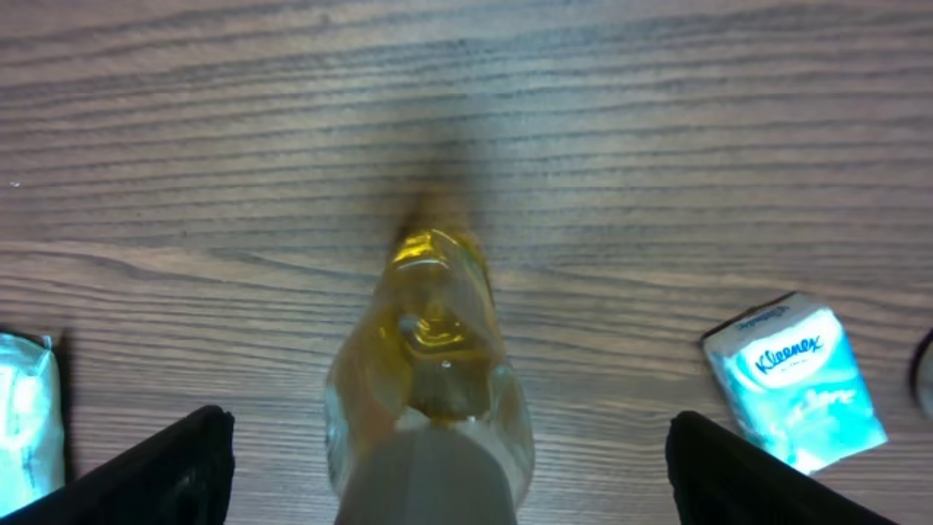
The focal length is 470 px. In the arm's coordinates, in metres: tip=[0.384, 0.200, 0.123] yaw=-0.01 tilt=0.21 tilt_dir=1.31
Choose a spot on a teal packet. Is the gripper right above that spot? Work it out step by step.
Teal packet: pixel (779, 355)
Where the gripper would land: (448, 274)
Offset right in the image ≈ 0.143 m
Offset up in the image ≈ -0.030 m
Image right, in the arm's axes = (cos(yaw), sin(yaw)) = (cos(-0.01), sin(-0.01)) = (1.000, -0.010)
Image up, in the arm's axes = (-sin(yaw), cos(yaw)) = (0.010, 1.000)
Move = offset right × image right + offset up × image up = 0.143 × (1.000, -0.010) + (-0.030) × (0.010, 1.000) = (0.143, -0.031) m
Goal = tip + move = (0.384, 0.200) + (0.143, -0.031) = (0.527, 0.169) m
Distance to move = √(0.143² + (-0.031)²) = 0.146 m
Lined up (within 0.02 m)? 0.146 ≥ 0.02, so no
